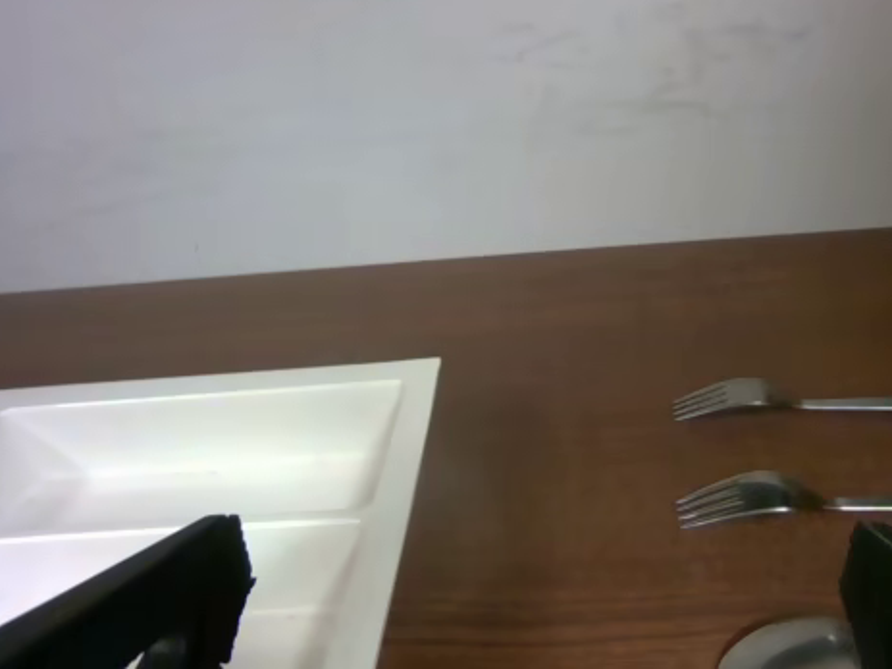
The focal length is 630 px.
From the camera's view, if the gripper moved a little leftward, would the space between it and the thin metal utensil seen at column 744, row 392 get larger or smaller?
Larger.
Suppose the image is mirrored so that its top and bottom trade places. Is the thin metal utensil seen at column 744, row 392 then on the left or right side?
Right.
